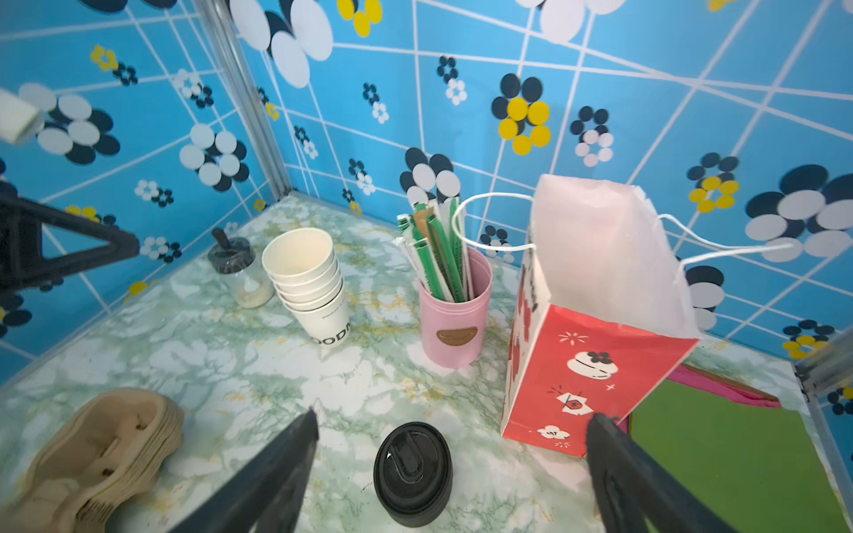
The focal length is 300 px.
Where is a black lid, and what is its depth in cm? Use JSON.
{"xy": [413, 467], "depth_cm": 33.2}
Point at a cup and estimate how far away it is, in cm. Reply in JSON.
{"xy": [451, 323], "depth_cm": 39.6}
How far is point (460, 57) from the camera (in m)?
0.473
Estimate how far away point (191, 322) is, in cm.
52.6
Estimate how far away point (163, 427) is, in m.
0.348
